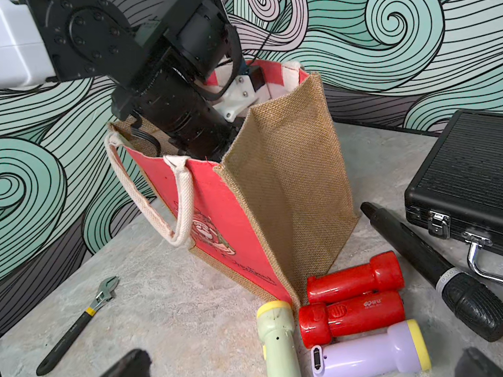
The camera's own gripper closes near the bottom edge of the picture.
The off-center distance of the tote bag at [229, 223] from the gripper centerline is seven centimetres to the left.
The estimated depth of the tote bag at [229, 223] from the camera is thirty-three centimetres.
